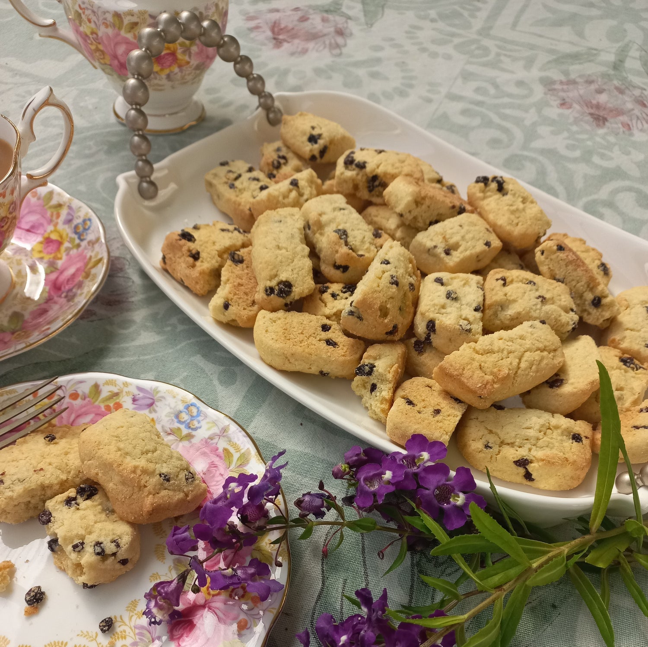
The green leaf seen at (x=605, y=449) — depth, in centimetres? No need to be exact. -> 32 cm.
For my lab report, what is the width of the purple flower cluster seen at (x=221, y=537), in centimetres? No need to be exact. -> 4 cm.
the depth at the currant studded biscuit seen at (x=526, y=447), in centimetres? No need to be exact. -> 36 cm.
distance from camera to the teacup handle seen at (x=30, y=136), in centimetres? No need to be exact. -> 41 cm.
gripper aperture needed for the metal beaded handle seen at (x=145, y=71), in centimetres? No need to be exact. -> 9 cm.
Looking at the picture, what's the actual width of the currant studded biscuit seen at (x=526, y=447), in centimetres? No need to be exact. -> 3 cm.
